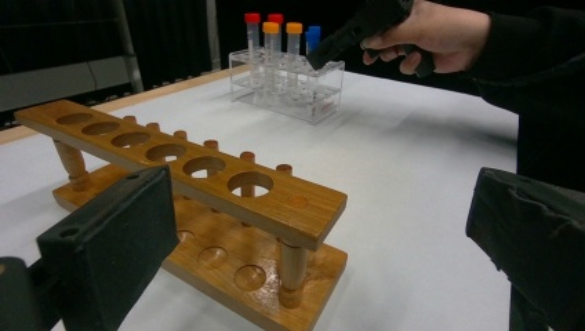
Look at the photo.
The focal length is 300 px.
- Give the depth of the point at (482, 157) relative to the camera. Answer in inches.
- about 13.9 inches
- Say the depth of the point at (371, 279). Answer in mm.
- about 204 millimetres
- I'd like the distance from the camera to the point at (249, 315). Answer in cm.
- about 17.2 centimetres
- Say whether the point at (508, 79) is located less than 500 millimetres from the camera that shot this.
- yes
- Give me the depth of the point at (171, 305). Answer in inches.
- about 7.2 inches
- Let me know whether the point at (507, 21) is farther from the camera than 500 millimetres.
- no
